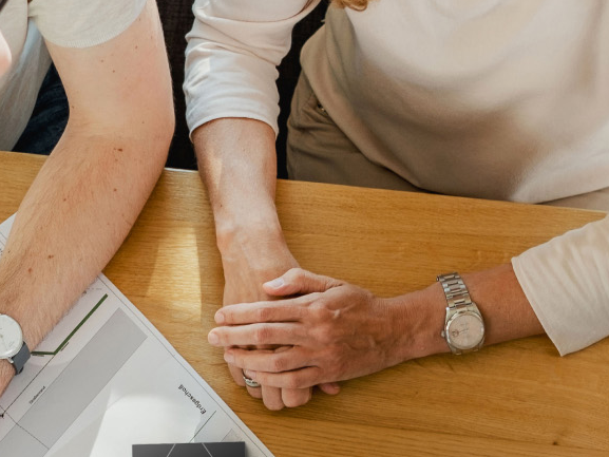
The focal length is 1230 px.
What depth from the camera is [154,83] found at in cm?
133

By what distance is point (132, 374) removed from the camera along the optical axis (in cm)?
119

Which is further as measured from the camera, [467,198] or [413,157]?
[413,157]

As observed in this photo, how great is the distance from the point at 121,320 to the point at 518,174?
570 mm

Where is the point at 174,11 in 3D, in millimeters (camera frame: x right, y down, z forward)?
(-200, -330, 1893)

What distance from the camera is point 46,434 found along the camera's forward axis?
3.78ft

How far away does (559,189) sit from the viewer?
1553 mm

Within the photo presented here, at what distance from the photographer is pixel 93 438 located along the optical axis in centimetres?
115

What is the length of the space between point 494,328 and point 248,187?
11.5 inches

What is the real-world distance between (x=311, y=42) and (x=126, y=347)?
2.13 ft

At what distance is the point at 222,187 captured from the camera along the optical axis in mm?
1288

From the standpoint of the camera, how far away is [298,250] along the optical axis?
1279mm

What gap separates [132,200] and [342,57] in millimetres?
455

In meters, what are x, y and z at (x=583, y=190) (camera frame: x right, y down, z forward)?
(0.35, -0.05, 1.56)

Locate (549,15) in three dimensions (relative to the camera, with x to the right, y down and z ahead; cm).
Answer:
(25, -22, 131)

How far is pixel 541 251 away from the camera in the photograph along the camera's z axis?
1.23 metres

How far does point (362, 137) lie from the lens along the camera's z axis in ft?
5.39

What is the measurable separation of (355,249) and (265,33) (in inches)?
13.1

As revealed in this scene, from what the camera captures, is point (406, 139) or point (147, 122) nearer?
point (147, 122)

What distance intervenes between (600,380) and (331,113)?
60 cm
